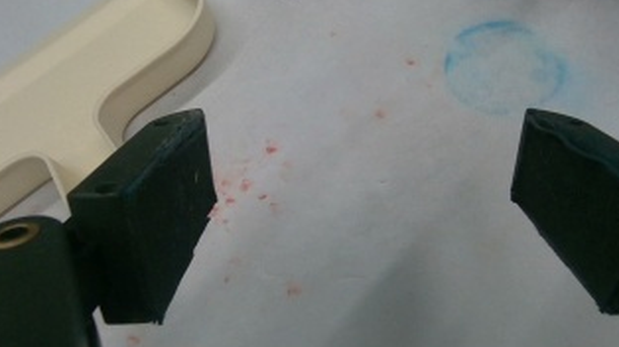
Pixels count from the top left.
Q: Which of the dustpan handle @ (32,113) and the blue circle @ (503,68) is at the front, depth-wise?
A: The blue circle
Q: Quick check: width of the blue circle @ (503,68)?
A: 4.1 centimeters
